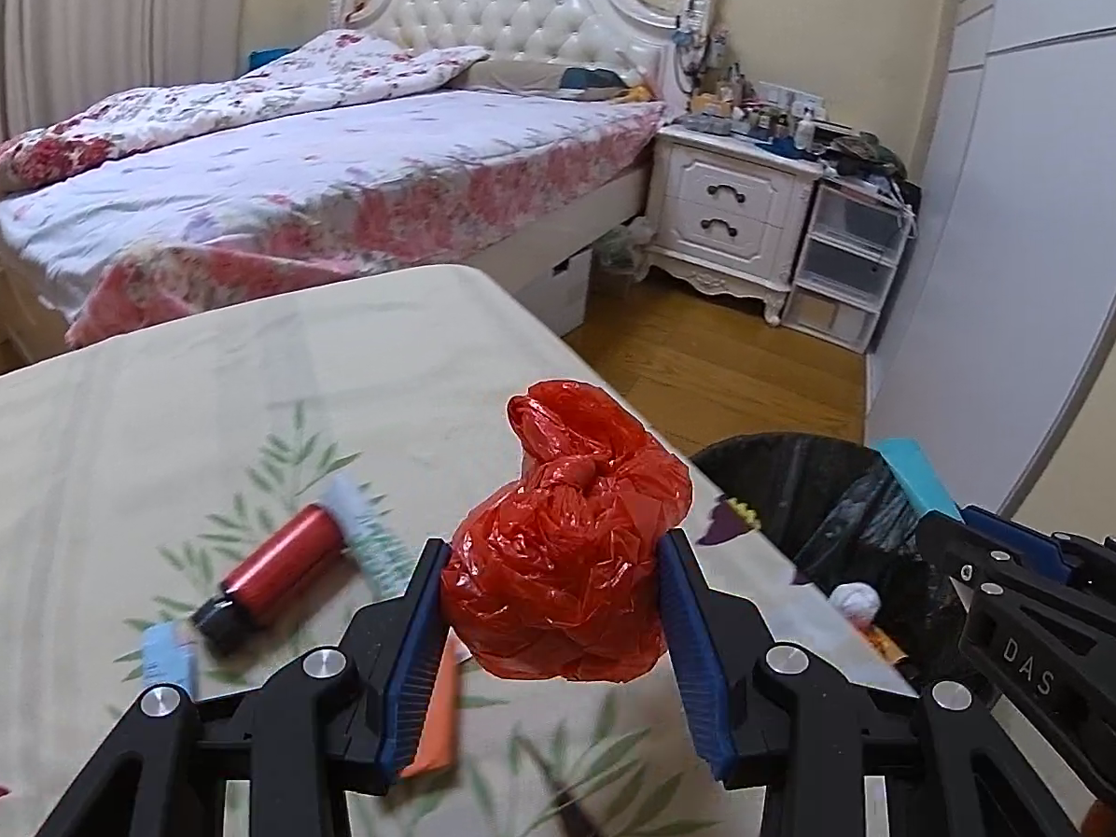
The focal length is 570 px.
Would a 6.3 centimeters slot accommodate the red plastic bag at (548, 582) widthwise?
yes
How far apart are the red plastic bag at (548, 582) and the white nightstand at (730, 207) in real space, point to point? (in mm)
1815 millimeters
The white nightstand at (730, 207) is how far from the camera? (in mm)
1690 millimeters
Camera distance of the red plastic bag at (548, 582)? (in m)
0.104 meters
